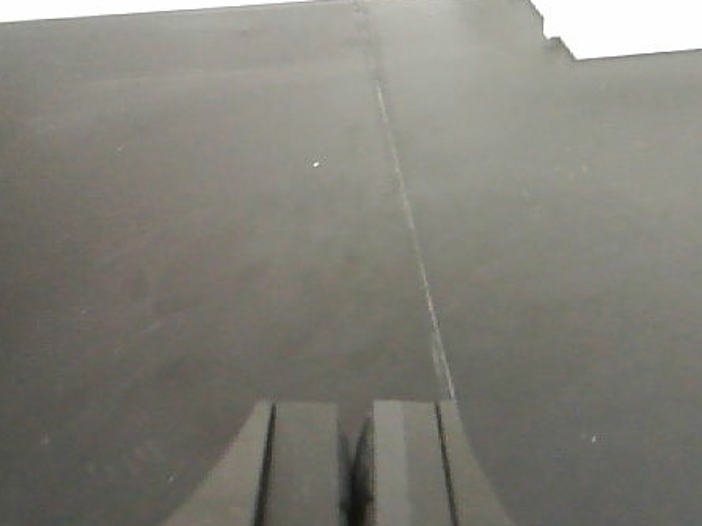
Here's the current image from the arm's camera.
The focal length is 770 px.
From the camera's point of view, is the spot at pixel (558, 446) more than 40 cm away?
Answer: nope
How far from the spot at pixel (159, 127) is the spot at pixel (580, 325) (centimetres)?
Answer: 34.0 cm
The spot at pixel (123, 490) nearer to the lens than the spot at pixel (371, 504)?
Answer: nope
For this photo, is the spot at pixel (159, 127) or the spot at pixel (698, 197) closer to the camera?
Answer: the spot at pixel (698, 197)
